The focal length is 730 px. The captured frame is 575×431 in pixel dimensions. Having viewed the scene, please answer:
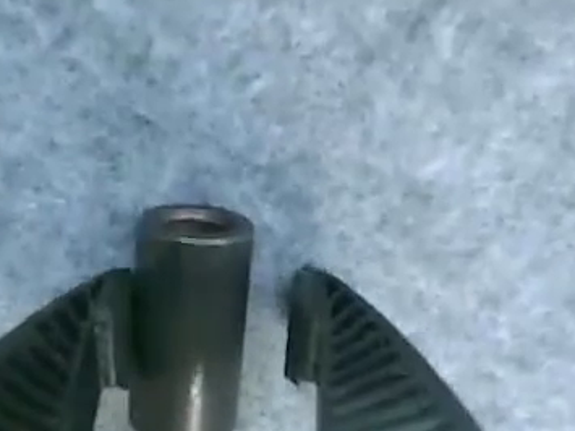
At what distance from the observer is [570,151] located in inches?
5.17

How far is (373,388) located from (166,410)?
0.04 meters

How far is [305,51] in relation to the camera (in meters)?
0.12

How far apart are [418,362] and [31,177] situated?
0.07 metres

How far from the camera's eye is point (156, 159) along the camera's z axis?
126 mm

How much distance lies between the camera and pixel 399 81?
126 mm

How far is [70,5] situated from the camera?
0.12 m

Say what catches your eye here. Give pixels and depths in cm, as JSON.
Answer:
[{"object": "dark sleeve", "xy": [193, 326], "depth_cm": 11.7}]

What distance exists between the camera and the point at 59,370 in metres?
0.10

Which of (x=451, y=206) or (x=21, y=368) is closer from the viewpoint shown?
(x=21, y=368)

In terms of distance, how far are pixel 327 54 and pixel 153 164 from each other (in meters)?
0.04

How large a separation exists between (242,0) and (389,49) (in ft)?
0.09

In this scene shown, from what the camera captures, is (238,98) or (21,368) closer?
(21,368)

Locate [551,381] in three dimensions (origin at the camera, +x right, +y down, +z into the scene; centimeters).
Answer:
(4.9, 3.1, 14.4)

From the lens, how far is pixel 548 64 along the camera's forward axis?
0.13 m

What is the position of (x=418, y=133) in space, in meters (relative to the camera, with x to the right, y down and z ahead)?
(0.023, -0.014, 0.129)

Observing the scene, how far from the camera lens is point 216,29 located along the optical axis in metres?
0.12
